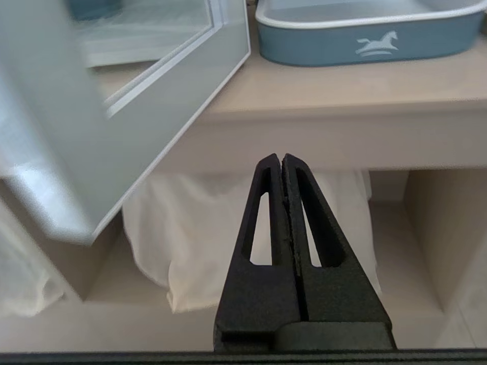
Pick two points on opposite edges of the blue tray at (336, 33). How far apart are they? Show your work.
Actual size ≈ 31.6 cm
Edge pixels: (258, 33), (478, 33)
Size in pixels = 478 − 258 = 220 px
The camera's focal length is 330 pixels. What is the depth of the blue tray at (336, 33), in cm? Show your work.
Distance from the camera = focal length × actual size ÷ size in pixels = 330 × 31.6 ÷ 220 = 47.4 cm
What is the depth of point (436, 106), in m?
0.381
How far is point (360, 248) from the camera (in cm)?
70.8
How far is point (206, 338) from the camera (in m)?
0.839
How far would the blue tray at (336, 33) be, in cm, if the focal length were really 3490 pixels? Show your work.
Distance from the camera = focal length × actual size ÷ size in pixels = 3490 × 31.6 ÷ 220 = 501.3 cm
